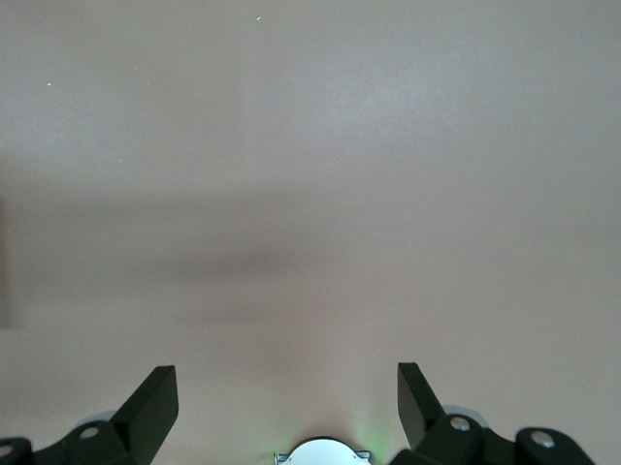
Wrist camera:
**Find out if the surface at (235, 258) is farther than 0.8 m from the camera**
No.

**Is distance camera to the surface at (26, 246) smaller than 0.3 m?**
No.

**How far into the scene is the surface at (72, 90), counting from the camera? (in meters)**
0.571 m.

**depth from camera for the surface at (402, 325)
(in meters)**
0.652 m.

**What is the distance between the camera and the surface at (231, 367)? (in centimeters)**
67.7 cm.

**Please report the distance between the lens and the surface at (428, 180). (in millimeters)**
594 mm.

